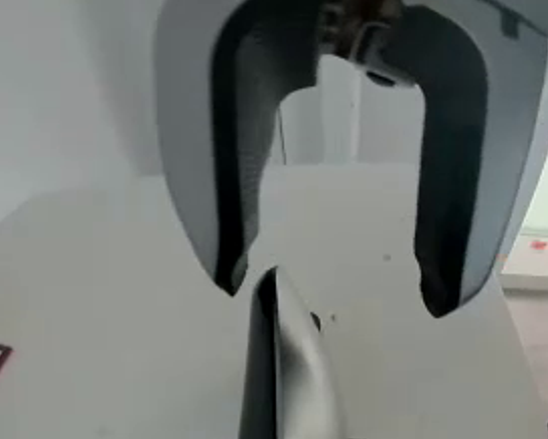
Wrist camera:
**please estimate depth for the mouse @ (293,433)
(A) 1.5 inches (B) 3.1 inches (C) 6.5 inches**
(B) 3.1 inches

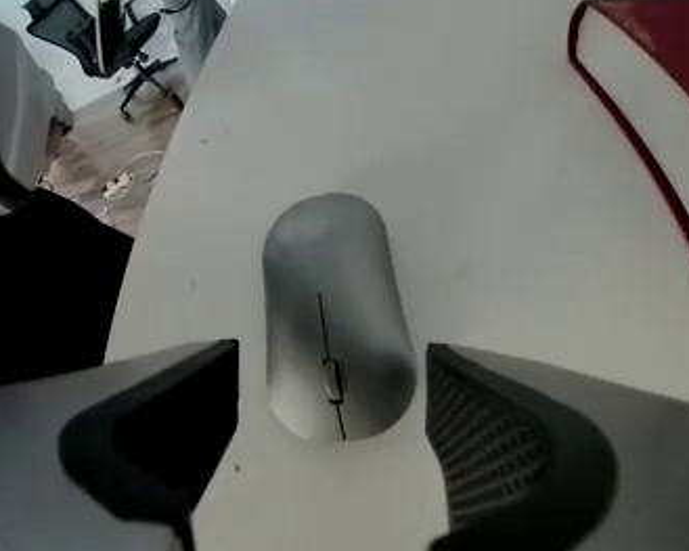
**please estimate depth for the computer mouse @ (334,292)
(A) 23.0 inches (B) 10.6 inches (C) 4.9 inches (D) 2.2 inches**
(C) 4.9 inches

